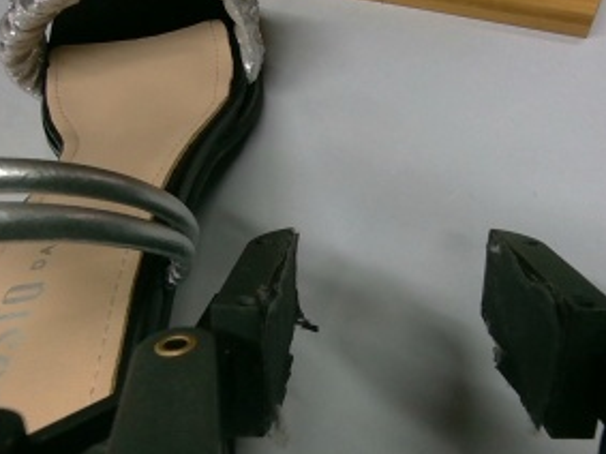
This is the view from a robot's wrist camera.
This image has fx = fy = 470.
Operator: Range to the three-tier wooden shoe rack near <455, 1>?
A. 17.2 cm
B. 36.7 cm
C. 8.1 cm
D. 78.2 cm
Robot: A
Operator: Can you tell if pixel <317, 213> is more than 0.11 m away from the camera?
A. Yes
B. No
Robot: A
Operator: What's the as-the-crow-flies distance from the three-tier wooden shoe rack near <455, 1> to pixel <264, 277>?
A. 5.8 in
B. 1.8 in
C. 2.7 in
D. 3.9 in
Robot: A
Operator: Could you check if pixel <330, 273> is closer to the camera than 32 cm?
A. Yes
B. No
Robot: A
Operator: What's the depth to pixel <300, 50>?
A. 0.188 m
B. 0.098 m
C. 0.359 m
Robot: A
